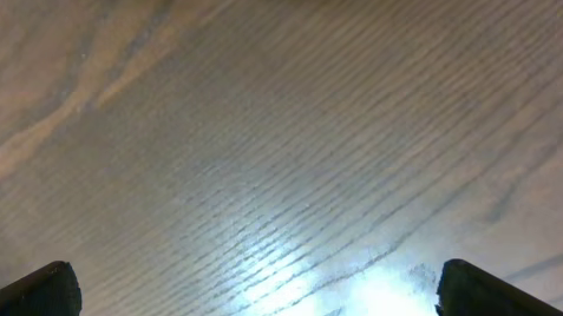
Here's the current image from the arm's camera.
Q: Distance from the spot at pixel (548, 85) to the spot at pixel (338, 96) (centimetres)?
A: Around 10.6 cm.
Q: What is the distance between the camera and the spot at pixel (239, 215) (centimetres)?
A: Around 22.3 cm.
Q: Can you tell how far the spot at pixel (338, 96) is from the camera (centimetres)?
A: Around 20.7 cm.
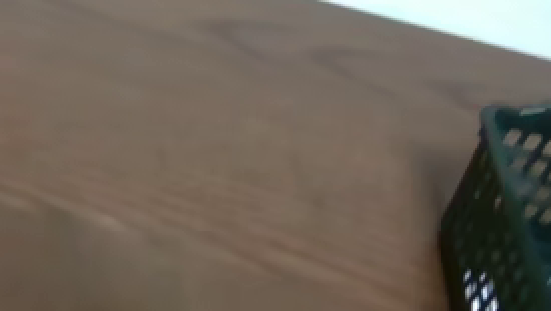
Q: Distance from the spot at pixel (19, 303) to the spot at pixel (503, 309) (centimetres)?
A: Around 23.4 cm.
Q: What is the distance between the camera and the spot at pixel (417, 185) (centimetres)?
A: Around 46.5 cm.
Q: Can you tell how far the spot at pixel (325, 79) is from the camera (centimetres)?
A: Around 53.6 cm.
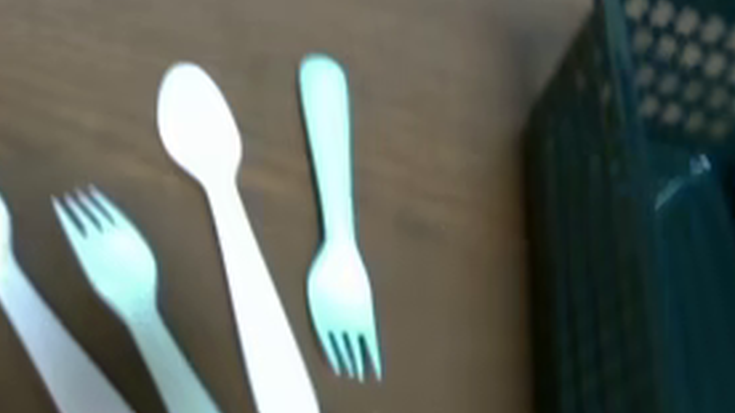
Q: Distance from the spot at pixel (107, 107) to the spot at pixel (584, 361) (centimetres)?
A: Around 20.7 cm.
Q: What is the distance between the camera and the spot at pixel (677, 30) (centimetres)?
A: Around 40.6 cm.
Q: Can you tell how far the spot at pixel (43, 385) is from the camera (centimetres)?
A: Around 27.6 cm.
